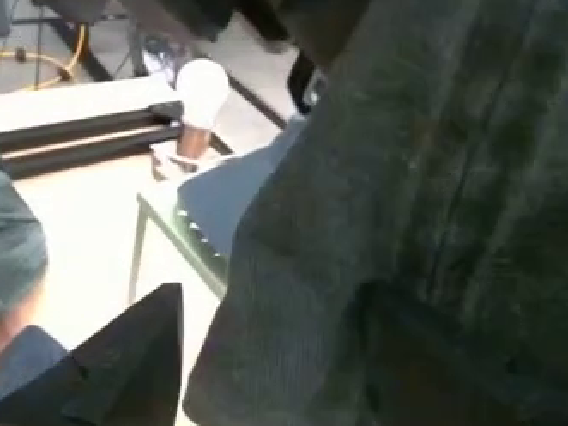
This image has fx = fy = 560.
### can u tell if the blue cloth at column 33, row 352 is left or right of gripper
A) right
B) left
B) left

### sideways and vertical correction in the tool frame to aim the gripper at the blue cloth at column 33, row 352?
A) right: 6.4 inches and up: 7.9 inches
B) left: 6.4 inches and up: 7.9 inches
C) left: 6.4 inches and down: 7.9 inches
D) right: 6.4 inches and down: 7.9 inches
C) left: 6.4 inches and down: 7.9 inches

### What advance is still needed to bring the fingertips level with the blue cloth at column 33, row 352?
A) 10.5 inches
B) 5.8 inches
A) 10.5 inches

